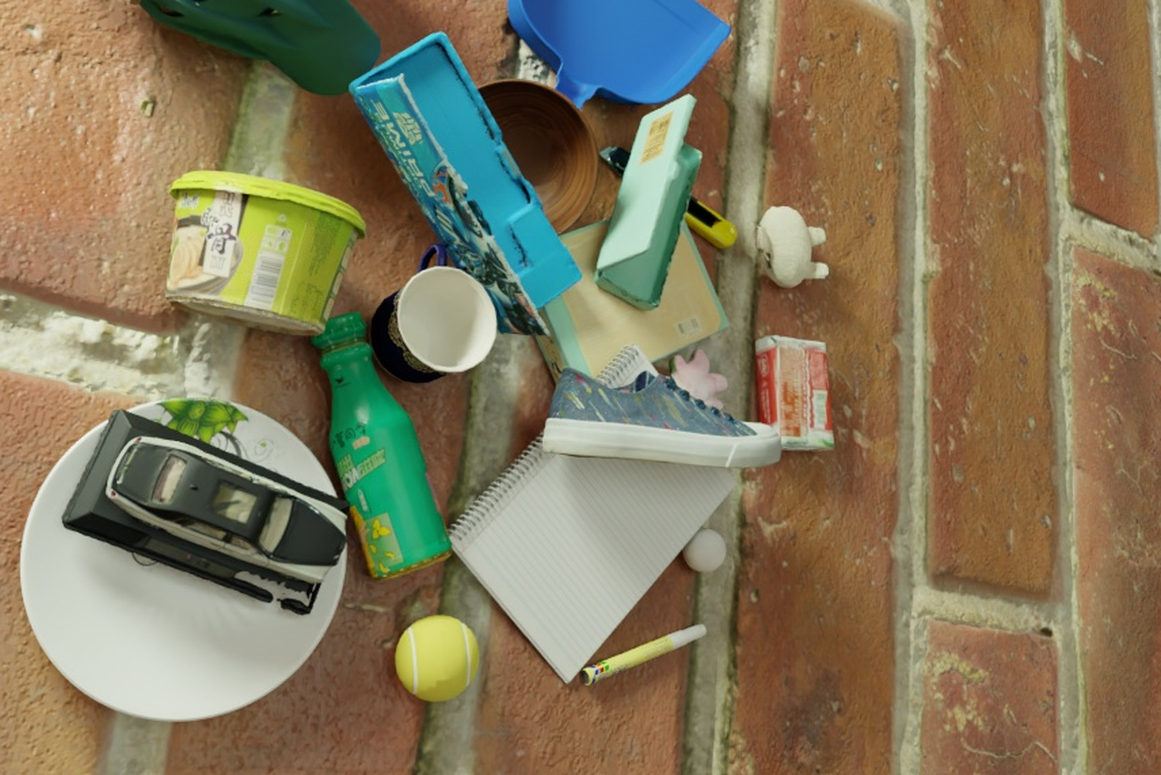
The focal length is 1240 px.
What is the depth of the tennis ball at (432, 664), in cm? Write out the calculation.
Endpoints: (437, 614), (437, 702)
True size ≈ 6.9 cm
Apparent size = 702 − 614 = 88 px
Depth = focal length × true size / apparent size = 1240 × 6.9 / 88 = 97.2 cm
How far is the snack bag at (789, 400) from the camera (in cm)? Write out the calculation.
Endpoints: (788, 337), (797, 451)
True size ≈ 11.6 cm
Apparent size = √((797 − 788)² + (451 − 337)²) = 114 px
Depth = focal length × true size / apparent size = 1240 × 11.6 / 114 = 126.2 cm
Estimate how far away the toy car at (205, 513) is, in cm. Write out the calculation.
Endpoints: (87, 460), (339, 562)
True size ≈ 19.3 cm
Apparent size = √((339 − 87)² + (562 − 460)²) = 272 px
Depth = focal length × true size / apparent size = 1240 × 19.3 / 272 = 88.0 cm
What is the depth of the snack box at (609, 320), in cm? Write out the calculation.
Endpoints: (541, 310), (724, 312)
True size ≈ 17.2 cm
Apparent size = √((724 − 541)² + (312 − 310)²) = 183 px
Depth = focal length × true size / apparent size = 1240 × 17.2 / 183 = 116.5 cm
